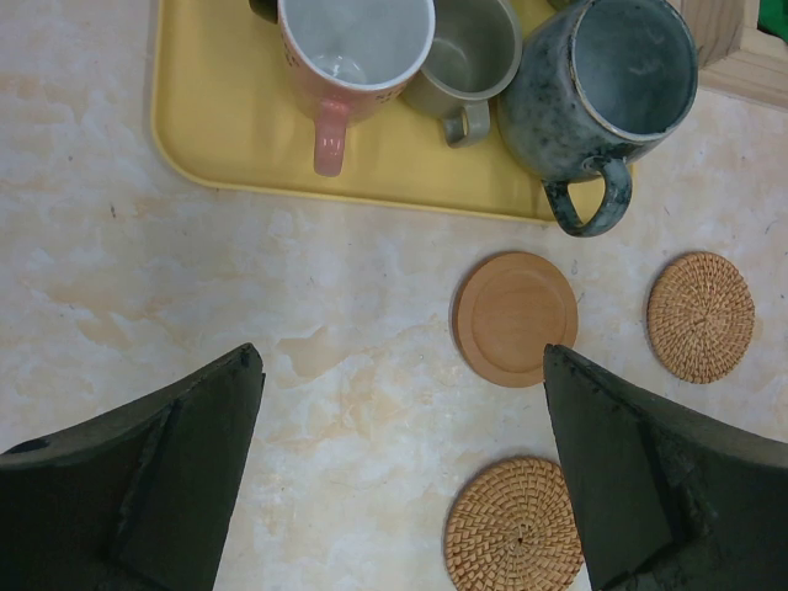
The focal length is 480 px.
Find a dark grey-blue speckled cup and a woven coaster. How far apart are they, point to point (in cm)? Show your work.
Dark grey-blue speckled cup: at (603, 86), depth ~ 29.0 cm
Woven coaster: at (702, 308), depth ~ 35.9 cm
Offset in the image plane ~ 17.1 cm
Depth offset = 35.9 - 29.0 = 6.9 cm
Distance = sqrt(offset in the image plane**2 + depth offset**2) = sqrt(17.1**2 + 6.9**2) = 18.4 cm
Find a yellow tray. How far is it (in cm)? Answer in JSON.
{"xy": [230, 129], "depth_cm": 27.4}
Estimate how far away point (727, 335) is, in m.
0.366
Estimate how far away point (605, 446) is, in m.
0.103
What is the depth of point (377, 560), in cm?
30.0
